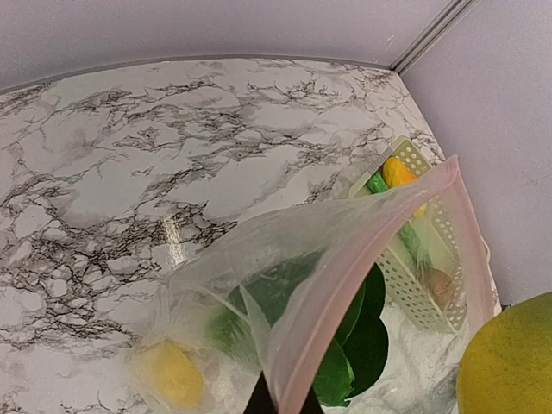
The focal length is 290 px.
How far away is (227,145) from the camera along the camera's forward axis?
0.43 meters

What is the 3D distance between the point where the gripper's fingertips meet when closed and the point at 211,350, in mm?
254

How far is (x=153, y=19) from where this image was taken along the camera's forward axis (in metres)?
0.37

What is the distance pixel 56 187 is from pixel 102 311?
0.578 ft

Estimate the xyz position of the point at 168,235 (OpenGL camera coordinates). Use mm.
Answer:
(-143, -28, -351)

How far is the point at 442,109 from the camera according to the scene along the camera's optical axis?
65.6 centimetres

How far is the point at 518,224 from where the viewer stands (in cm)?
53.6

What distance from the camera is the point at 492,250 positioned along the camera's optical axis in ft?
2.00

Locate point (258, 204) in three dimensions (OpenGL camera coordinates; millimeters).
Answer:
(-33, 11, -411)

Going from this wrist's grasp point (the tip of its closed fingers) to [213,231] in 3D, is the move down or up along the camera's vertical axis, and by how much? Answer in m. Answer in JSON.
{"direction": "up", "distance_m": 0.029}

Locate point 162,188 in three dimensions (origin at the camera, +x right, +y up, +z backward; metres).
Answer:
(-0.159, 0.033, -0.367)

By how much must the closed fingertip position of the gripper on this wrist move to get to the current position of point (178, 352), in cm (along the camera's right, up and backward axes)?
(-12.0, -10.9, -20.6)

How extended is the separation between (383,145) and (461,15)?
1.394 feet

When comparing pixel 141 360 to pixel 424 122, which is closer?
pixel 141 360

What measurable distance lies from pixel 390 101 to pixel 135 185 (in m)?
0.58

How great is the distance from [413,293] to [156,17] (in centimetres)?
59.4

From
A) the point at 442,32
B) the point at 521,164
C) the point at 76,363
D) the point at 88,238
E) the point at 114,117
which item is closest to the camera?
the point at 76,363

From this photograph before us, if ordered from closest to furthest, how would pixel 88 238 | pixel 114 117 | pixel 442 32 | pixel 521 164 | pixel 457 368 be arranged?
pixel 88 238, pixel 114 117, pixel 457 368, pixel 521 164, pixel 442 32

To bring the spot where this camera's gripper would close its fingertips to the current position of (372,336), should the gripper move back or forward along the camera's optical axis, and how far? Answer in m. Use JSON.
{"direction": "forward", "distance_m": 0.095}

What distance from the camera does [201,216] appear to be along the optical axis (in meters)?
0.38

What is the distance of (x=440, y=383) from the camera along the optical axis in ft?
1.39

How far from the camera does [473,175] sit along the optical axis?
620 mm

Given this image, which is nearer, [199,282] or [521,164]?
[199,282]

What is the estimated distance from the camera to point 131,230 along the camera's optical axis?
0.33 meters

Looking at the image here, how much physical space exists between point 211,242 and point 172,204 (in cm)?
7.3

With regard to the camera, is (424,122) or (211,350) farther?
(424,122)

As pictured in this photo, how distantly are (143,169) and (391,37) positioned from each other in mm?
637
